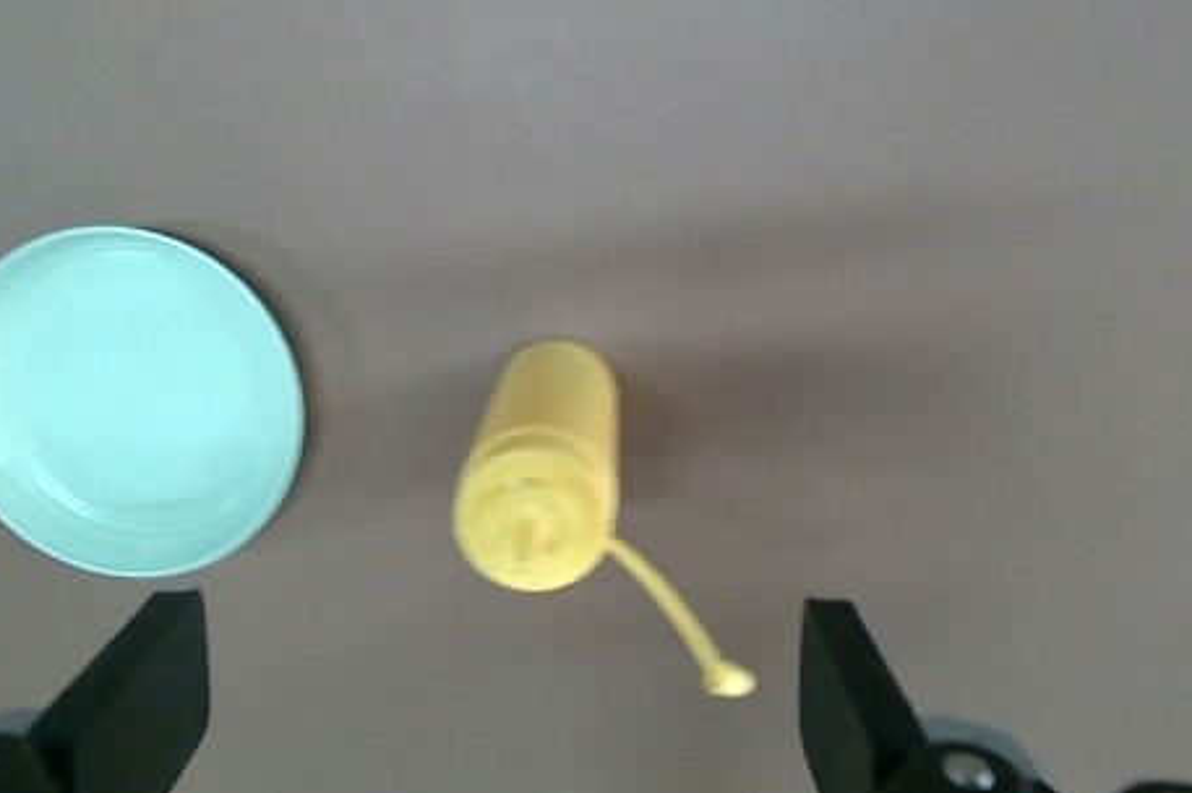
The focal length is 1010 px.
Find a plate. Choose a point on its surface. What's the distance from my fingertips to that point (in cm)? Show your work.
Where the fingertips would meet: pixel (513, 619), depth ≈ 16.4 cm
Plate: pixel (123, 418), depth ≈ 56.8 cm
Ahead = object depth − fingertip depth = 56.8 − 16.4 = 40.4 cm
Right of the fingertips ≈ -24.7 cm
Down from the fingertips ≈ 3.4 cm
Straight-line distance = √(ahead² + right² + down²) = √(40.4² + (-24.7)² + 3.4²) = 47.5 cm
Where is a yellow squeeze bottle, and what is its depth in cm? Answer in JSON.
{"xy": [536, 507], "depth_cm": 38.9}
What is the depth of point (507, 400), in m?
0.47
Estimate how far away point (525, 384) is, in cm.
48.1
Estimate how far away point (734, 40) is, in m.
0.52
